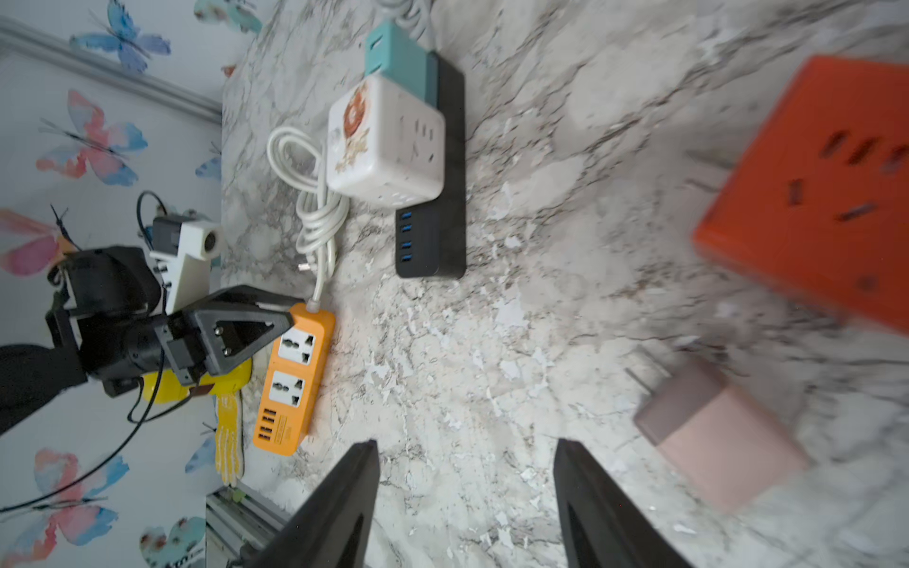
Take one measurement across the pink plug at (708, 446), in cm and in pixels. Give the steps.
Actual size ≈ 4.2 cm
Edge pixels: (680, 473), (757, 402)
Size in the image = √((757 − 680)² + (473 − 402)²) = 105 px
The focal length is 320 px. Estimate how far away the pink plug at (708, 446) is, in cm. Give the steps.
Depth = focal length × actual size / size in the image = 320 × 4.2 / 105 = 12.8 cm
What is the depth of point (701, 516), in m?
0.157
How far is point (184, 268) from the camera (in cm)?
30.8
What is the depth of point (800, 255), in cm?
9.7
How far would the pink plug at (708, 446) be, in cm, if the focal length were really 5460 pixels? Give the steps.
Depth = focal length × actual size / size in the image = 5460 × 4.2 / 105 = 218.4 cm
